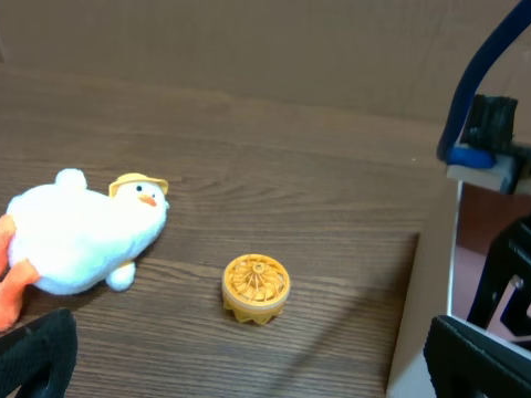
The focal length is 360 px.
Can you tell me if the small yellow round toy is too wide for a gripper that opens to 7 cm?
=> No
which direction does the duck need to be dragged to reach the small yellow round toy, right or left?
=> Right
